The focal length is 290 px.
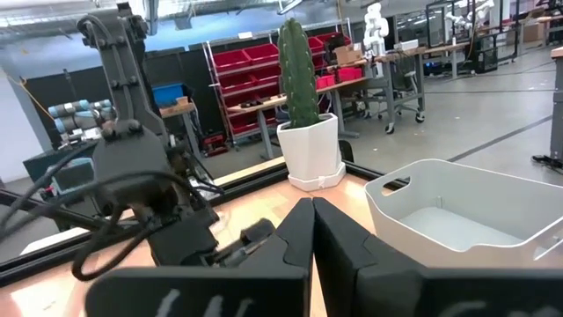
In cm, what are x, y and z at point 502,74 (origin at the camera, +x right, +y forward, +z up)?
(403.9, 518.1, 157.9)

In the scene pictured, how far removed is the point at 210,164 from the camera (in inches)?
148.05

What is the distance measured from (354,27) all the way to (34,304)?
5.161 m

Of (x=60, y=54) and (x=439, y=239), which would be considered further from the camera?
(x=60, y=54)

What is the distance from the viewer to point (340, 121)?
387.2cm

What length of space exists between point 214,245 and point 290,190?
0.341 metres

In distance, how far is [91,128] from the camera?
2.325 metres

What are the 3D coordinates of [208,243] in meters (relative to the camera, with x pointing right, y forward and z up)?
(-0.075, 0.288, -0.084)

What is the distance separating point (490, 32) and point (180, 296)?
22.795ft

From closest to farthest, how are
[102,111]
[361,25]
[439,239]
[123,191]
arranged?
[123,191], [439,239], [102,111], [361,25]

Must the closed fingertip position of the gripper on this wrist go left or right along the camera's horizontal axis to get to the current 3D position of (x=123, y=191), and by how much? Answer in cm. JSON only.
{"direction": "left", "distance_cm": 14.7}

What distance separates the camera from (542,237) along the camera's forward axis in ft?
0.795

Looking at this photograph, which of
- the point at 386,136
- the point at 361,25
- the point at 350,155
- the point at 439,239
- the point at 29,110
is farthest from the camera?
the point at 361,25

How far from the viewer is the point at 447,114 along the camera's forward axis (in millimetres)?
3826

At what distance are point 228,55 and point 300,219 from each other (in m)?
3.913

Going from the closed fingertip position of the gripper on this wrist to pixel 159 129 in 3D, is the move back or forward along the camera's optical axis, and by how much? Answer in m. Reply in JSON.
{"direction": "forward", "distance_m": 0.244}

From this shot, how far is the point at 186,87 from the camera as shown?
9.489 feet

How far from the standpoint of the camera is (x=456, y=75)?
5.781m

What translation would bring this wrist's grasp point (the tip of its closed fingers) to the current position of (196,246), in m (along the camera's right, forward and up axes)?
(-0.097, 0.175, -0.067)

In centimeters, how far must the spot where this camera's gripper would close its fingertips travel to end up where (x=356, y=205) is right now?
41.5

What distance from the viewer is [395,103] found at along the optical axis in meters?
3.618

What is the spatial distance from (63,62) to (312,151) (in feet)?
15.043

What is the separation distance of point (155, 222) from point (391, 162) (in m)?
2.740

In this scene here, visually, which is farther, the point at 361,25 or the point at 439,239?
the point at 361,25

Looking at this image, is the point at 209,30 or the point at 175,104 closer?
the point at 175,104

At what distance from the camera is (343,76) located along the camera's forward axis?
3.490m

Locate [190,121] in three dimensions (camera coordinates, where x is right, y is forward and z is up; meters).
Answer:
(-0.879, 2.711, 0.366)
